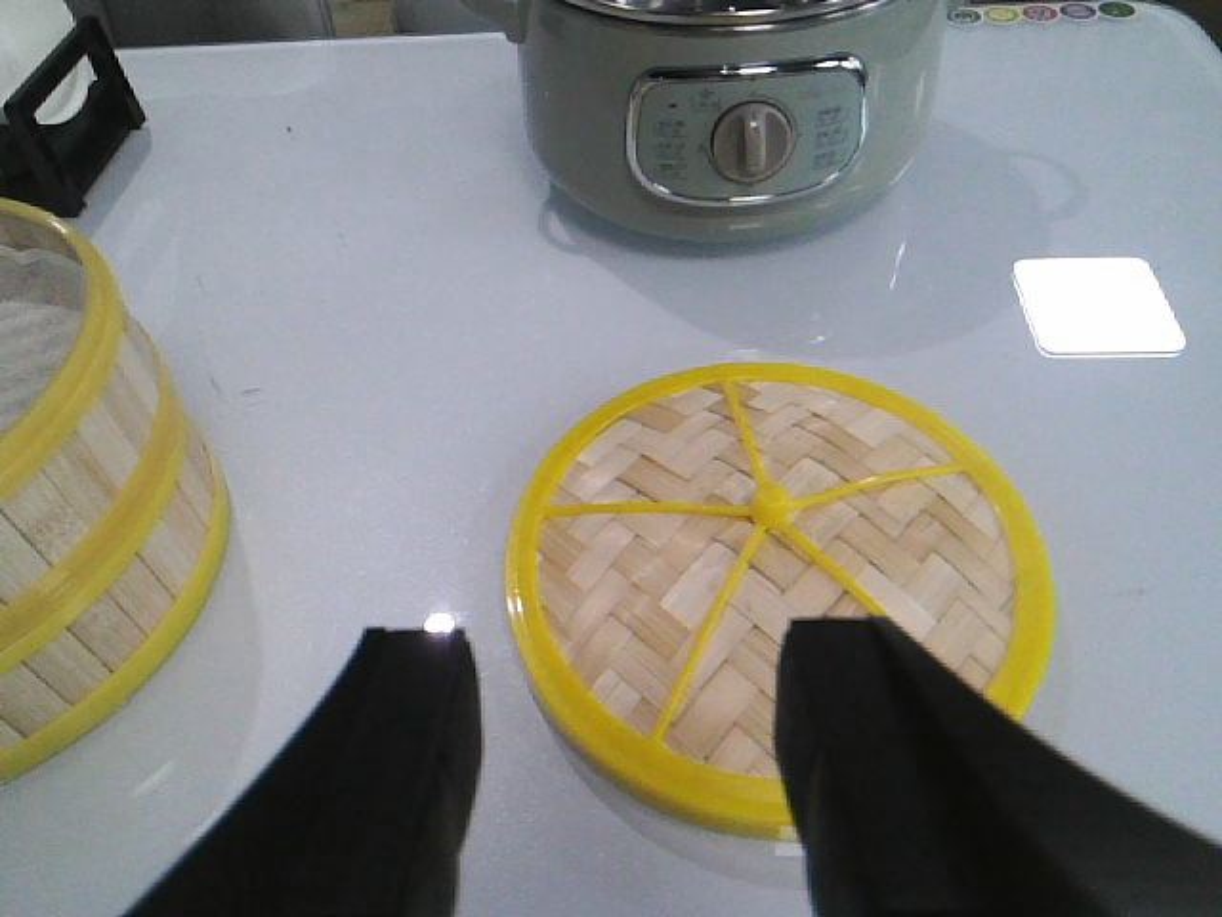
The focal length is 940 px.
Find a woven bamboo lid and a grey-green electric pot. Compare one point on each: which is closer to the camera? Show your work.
Woven bamboo lid: pixel (732, 501), depth ≈ 38.1 cm
Grey-green electric pot: pixel (694, 119), depth ≈ 46.1 cm
Depths: 38.1 < 46.1
Closer to the camera: woven bamboo lid
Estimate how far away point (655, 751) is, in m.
0.332
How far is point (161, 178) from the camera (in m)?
0.636
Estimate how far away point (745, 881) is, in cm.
32.2
